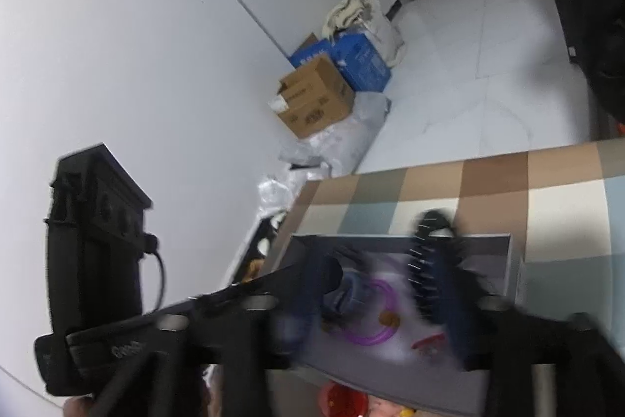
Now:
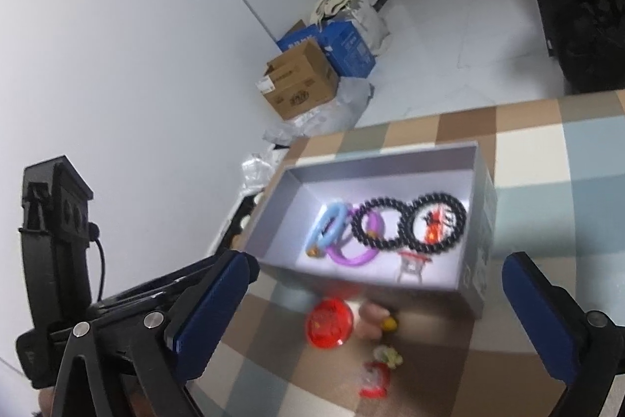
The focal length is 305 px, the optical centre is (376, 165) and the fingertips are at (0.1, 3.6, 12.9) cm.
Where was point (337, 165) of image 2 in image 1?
[348, 235]
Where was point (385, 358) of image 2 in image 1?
out of view
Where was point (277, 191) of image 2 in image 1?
[287, 255]
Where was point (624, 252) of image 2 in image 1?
out of view
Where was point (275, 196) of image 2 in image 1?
[285, 260]
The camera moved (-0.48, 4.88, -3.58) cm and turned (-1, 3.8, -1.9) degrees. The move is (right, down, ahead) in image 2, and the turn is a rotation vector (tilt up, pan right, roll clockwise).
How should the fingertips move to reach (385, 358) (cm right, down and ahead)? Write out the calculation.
Match in image 1: out of view, so can't triangulate
Depth ≈ 17.5 cm
Right of the camera ≈ 0.6 cm
Down from the camera ≈ 12.9 cm
From the fingertips = (right, down, depth) - fingertips = (0.6, 12.9, 17.5) - (0.1, 3.6, 12.9) = (0.5, 9.3, 4.6) cm
Would closing now pinch that exact spot? no
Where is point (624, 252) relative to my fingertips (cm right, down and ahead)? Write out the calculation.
Match in image 1: out of view, so can't triangulate
Depth ≈ 14.1 cm
Right of the camera ≈ 15.8 cm
Down from the camera ≈ 5.6 cm
From the fingertips = (right, down, depth) - fingertips = (15.8, 5.6, 14.1) - (0.1, 3.6, 12.9) = (15.7, 2.0, 1.2) cm
Would closing now pinch that exact spot? no
